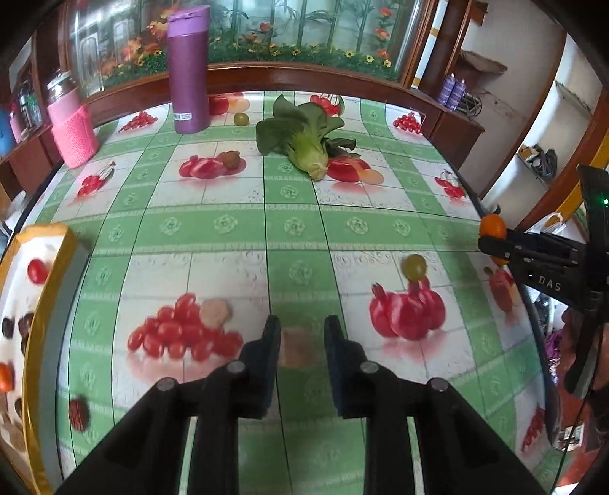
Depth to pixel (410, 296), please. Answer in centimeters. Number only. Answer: 20.3
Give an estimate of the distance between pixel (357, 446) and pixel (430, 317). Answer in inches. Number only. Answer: 5.2
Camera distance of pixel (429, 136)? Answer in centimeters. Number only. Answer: 104.0
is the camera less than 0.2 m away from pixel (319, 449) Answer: Yes
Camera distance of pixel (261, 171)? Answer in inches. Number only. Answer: 10.5
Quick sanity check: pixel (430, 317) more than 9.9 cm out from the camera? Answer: Yes
